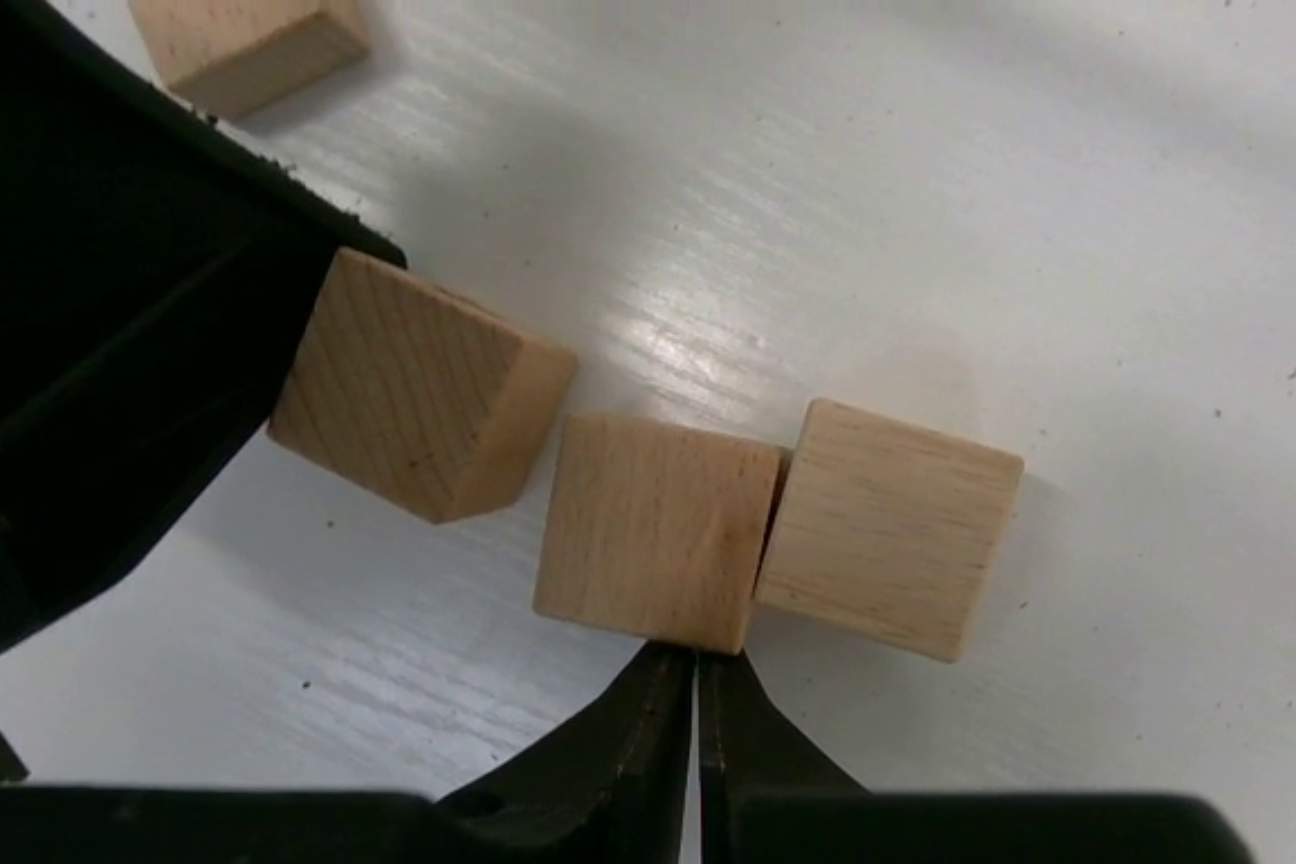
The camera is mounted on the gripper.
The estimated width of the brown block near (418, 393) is 3.8 cm.
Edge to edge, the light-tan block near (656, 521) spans 3.0 cm.
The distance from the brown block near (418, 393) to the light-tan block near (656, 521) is 3.8 cm.
